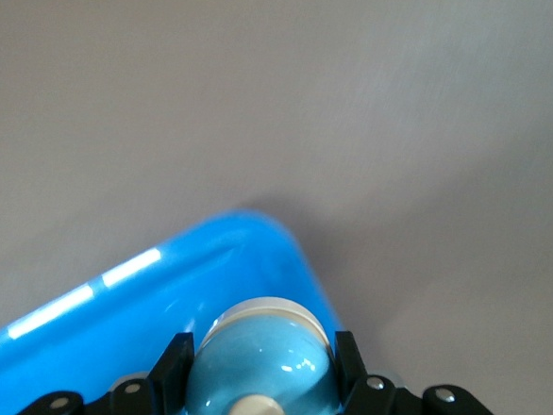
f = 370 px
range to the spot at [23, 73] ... 0.229 m
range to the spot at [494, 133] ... 0.212 m
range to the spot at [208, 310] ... 0.226 m
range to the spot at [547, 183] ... 0.212 m
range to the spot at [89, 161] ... 0.230 m
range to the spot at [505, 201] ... 0.214 m
